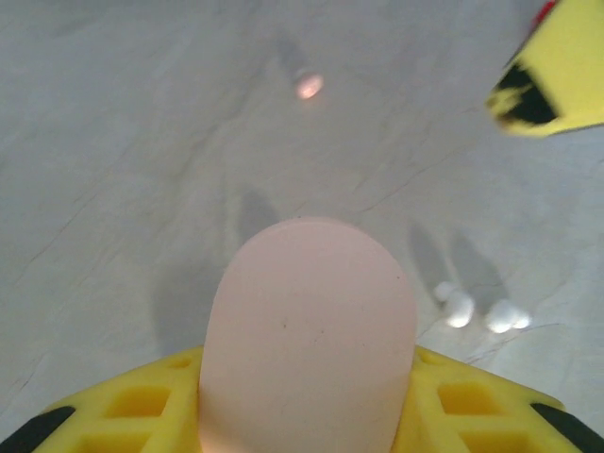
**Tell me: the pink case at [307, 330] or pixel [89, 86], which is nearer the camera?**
the pink case at [307, 330]

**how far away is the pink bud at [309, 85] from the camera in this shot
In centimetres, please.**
27.9 cm

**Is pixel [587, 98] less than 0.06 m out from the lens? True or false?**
false

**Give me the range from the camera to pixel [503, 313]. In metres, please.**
0.220 m

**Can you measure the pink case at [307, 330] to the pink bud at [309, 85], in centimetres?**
24.6 cm

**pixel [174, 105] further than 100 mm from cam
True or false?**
true

